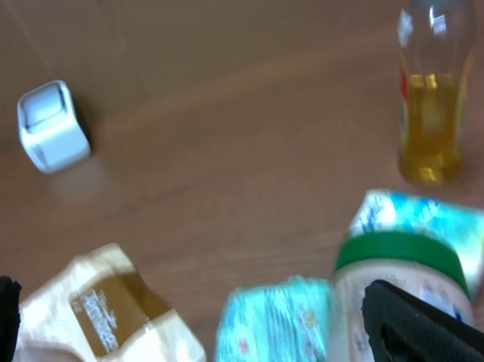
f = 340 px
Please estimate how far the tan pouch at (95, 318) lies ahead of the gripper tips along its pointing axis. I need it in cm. 12.3 cm
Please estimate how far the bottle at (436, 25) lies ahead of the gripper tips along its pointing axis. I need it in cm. 16.3 cm
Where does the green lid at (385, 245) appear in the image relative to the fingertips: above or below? above
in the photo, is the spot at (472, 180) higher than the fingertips yes
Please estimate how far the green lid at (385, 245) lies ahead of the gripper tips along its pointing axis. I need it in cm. 7.8 cm
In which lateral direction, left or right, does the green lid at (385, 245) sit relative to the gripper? right
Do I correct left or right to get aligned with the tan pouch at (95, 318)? left
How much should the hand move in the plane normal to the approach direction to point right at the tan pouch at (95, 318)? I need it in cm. left 8.3 cm / down 14.6 cm
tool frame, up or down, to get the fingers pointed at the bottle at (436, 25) up
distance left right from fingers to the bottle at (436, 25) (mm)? right 149 mm
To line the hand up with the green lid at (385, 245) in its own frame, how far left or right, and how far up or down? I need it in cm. right 9.9 cm / down 4.1 cm
